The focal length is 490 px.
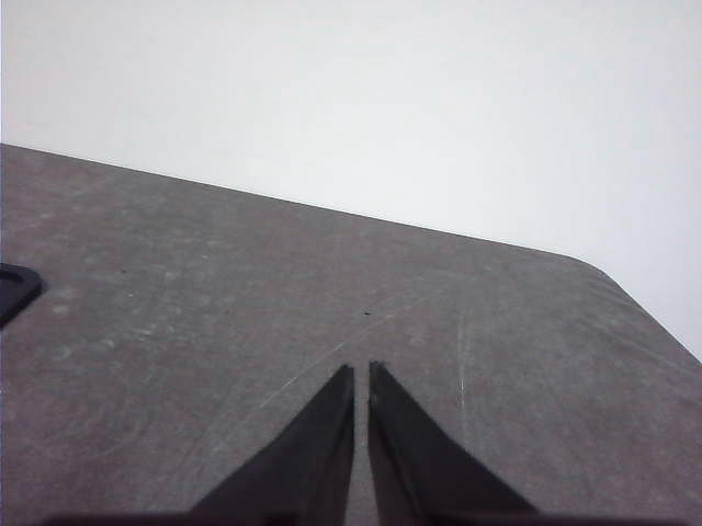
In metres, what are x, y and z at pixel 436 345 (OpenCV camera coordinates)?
(0.069, 0.077, 0.455)

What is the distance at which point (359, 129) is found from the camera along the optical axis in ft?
2.232

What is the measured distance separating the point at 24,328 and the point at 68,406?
91 mm

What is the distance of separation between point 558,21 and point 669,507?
55.9 centimetres

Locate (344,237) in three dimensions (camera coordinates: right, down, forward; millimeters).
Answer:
(-20, -32, 649)

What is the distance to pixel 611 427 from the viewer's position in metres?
0.400

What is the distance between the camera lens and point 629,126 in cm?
68.4

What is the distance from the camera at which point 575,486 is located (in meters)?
0.332

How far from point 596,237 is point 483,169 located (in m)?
0.210

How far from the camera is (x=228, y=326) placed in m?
0.409

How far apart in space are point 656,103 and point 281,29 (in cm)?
50.7

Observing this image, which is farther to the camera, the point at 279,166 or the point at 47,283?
the point at 279,166

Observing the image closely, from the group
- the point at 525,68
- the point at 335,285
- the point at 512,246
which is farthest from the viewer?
the point at 512,246

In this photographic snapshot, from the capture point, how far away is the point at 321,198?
719 mm

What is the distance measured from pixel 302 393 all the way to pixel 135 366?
0.115 meters

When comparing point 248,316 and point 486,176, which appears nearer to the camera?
point 248,316

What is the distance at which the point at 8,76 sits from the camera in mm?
640

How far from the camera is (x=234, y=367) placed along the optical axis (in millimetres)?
364

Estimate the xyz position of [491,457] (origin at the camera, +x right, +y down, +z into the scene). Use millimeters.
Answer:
(89, 134, 339)

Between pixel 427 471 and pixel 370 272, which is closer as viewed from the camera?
pixel 427 471

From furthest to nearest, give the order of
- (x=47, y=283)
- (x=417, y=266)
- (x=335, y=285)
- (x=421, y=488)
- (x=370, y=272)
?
1. (x=417, y=266)
2. (x=370, y=272)
3. (x=335, y=285)
4. (x=47, y=283)
5. (x=421, y=488)

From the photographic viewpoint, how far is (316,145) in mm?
687

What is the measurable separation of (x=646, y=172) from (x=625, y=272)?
15.9 cm
